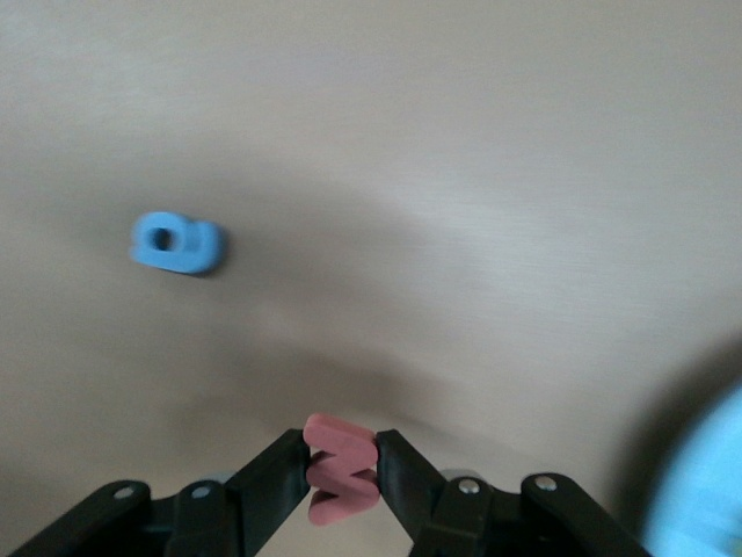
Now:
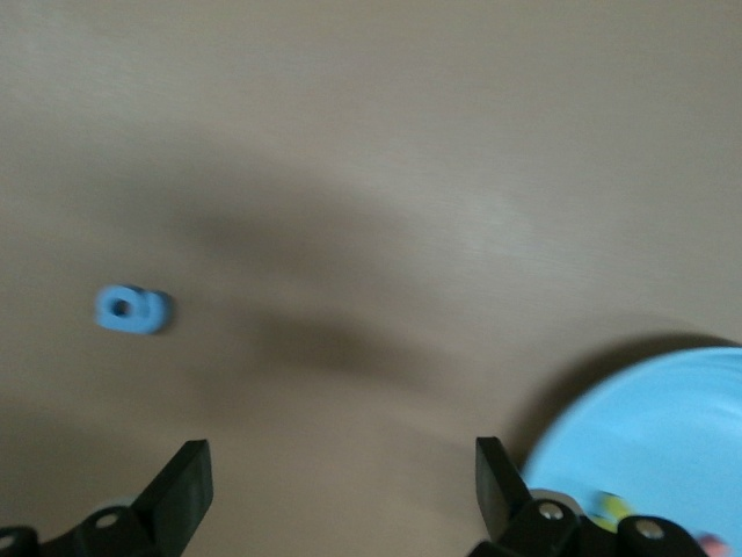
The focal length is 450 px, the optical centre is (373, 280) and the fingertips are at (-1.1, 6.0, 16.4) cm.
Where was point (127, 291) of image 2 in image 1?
[173, 220]
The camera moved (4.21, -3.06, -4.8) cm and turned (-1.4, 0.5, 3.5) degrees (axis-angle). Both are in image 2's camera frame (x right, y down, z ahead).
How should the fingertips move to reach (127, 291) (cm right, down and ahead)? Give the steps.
In image 1: (173, 220)
Lens distortion: small
Without the rotation = (173, 220) rotated by (1.4, -0.5, -3.5) degrees = (164, 221)
Disparity in y = 221 - 291 = -70 px
Pixels from centre = 221 - 280 = -59 px
Depth = (focal length × move down - pixels from centre × move ahead) / disparity = (450 × (-3.06) - (-59) × (-4.8)) / (-70) = (-1377 - 283.2) / (-70) = -1660.2 / (-70) = 23.7 cm
Right of the camera = (x - centre x) × depth / focal length = (127 - 373) × 23.7 / 450 = -13.0 cm
Down from the camera = (y - centre y) × depth / focal length = (291 - 280) × 23.7 / 450 = 0.6 cm
Offset = (right, down, depth) - fingertips = (-13.0, 0.6, 23.7) - (-1.1, 6.0, 16.4) = (-11.9, -5.4, 7.3) cm
Between the fingers? no
